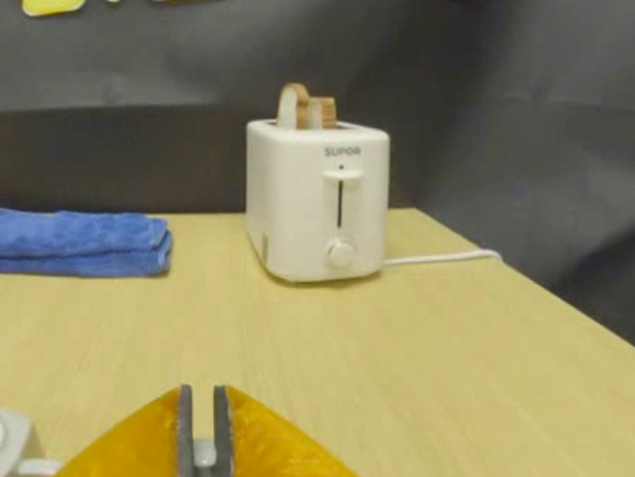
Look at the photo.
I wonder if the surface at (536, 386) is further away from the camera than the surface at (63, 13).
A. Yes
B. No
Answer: B. No
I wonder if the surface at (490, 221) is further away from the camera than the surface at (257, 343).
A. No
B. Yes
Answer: B. Yes
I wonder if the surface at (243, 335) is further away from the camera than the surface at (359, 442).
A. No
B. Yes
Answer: B. Yes
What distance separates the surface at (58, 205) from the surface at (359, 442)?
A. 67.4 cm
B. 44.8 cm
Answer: A. 67.4 cm
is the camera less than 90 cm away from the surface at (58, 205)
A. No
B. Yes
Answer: B. Yes
